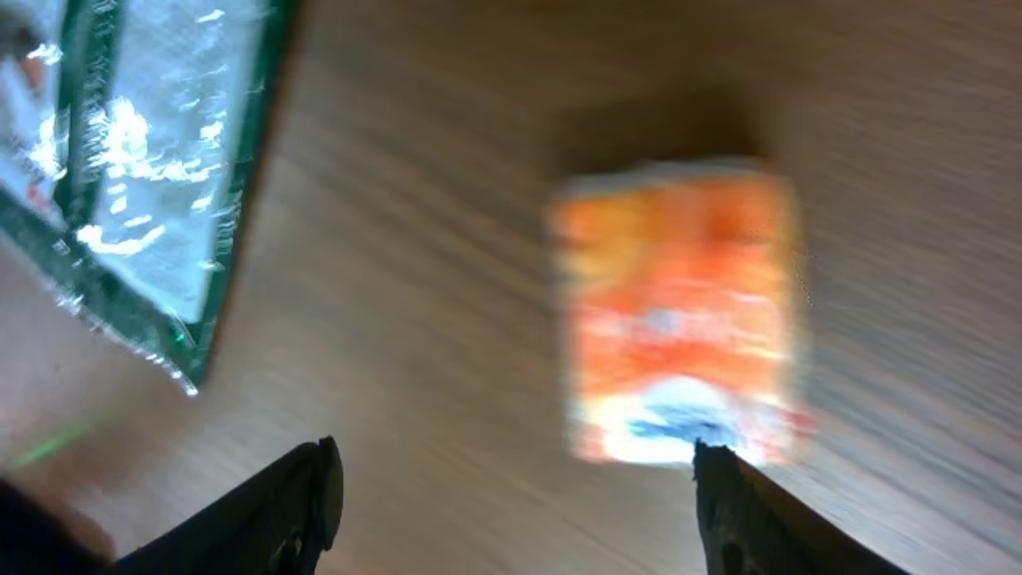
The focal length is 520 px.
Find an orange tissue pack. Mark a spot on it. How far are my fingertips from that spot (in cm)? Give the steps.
Where the fingertips would meet: at (505, 476), depth ~ 9.5 cm
Orange tissue pack: at (676, 232), depth ~ 11.8 cm
Ahead = object depth - fingertip depth = 11.8 - 9.5 = 2.3 cm
Right of the fingertips ~ 3.9 cm
Down from the fingertips ~ -4.7 cm
Total distance = sqrt(ahead**2 + right**2 + down**2) = sqrt(2.3**2 + 3.9**2 + (-4.7)**2) = 6.5 cm
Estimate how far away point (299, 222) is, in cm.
18.6
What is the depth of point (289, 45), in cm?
16.4
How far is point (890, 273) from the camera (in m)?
0.125
